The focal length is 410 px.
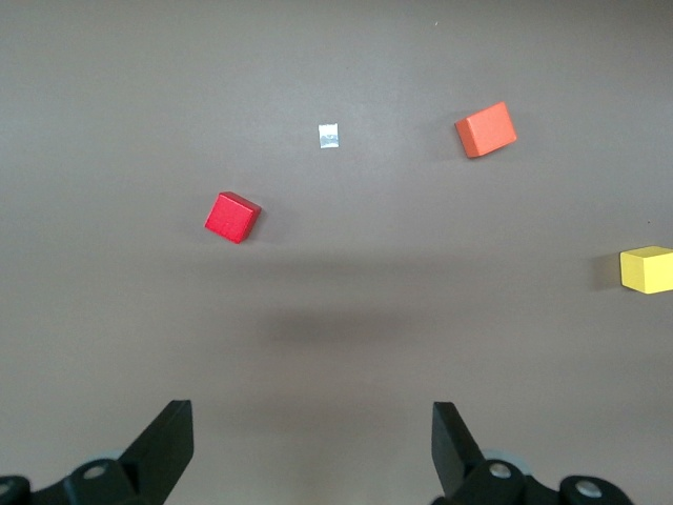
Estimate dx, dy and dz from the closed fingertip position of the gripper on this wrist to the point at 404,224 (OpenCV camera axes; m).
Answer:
(0.097, -0.106, 0.386)

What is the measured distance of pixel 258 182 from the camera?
21.26 inches

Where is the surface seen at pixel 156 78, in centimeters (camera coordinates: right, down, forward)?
(-23.3, -22.6, 51.2)

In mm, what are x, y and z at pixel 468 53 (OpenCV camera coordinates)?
(161, -255, 507)

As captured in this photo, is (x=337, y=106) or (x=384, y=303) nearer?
(x=337, y=106)

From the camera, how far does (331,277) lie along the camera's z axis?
56.6 centimetres

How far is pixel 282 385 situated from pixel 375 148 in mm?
361

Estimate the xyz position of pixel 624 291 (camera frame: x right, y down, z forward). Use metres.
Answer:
(0.401, 0.049, 0.570)

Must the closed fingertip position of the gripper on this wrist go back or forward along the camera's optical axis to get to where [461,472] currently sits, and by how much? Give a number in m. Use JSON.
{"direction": "back", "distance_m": 0.049}

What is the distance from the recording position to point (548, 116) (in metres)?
0.522

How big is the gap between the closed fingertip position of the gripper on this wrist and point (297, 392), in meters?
0.461

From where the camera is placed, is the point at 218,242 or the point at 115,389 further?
the point at 115,389

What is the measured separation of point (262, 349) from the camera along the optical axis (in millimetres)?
587

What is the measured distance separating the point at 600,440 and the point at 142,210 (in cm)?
75.2

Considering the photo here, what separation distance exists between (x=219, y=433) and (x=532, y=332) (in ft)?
1.599

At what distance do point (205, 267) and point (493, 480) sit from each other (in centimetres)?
51.5

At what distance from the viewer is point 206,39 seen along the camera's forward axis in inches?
19.81

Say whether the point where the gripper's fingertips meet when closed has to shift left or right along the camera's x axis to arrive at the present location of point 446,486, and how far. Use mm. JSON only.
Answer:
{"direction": "right", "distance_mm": 46}

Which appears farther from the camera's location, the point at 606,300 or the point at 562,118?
the point at 606,300

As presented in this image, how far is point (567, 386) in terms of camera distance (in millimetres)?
599

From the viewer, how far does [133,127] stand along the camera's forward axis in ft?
1.720

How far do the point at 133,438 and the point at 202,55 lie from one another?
0.557 m

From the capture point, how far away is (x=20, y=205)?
1.784ft

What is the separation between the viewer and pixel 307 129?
1.725 feet

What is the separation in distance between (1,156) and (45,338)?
0.255 metres
